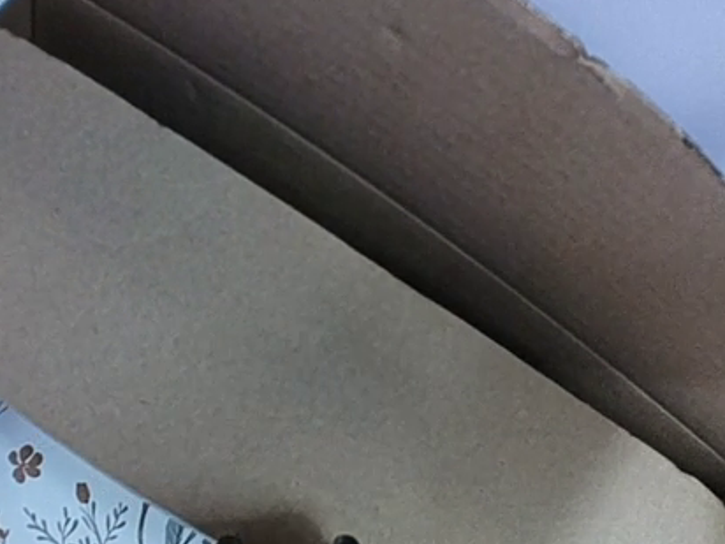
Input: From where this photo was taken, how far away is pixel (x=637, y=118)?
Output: Roughly 0.089 m from the viewpoint.
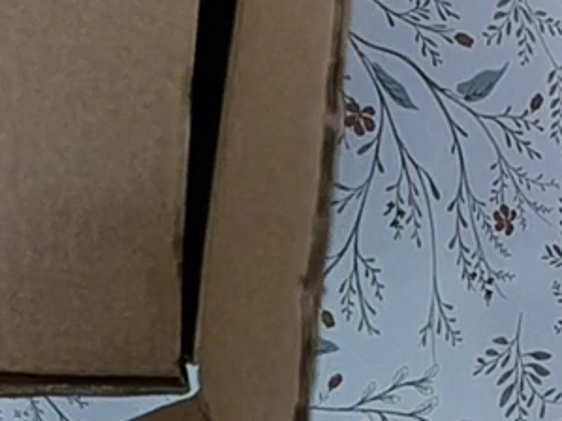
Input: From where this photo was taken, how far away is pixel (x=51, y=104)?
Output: Roughly 0.101 m from the viewpoint.
